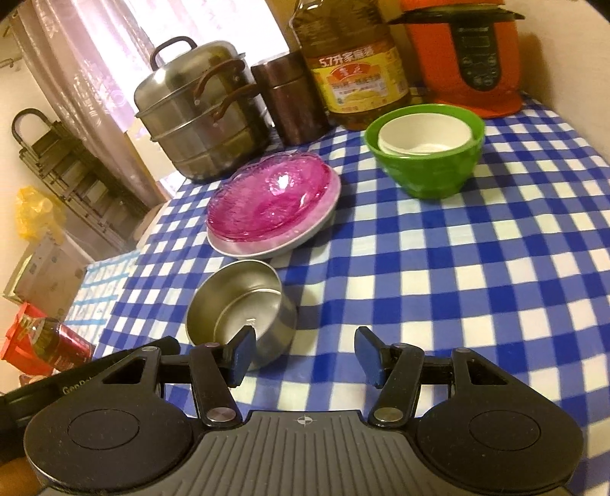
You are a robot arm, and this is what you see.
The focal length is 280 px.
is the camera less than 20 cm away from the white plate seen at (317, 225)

no

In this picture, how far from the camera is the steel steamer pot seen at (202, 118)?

47.3 cm

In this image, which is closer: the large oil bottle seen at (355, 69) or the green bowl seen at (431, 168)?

the green bowl

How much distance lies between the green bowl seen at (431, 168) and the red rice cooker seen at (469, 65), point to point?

25.4 cm

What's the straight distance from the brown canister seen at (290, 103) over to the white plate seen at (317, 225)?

32.5 cm

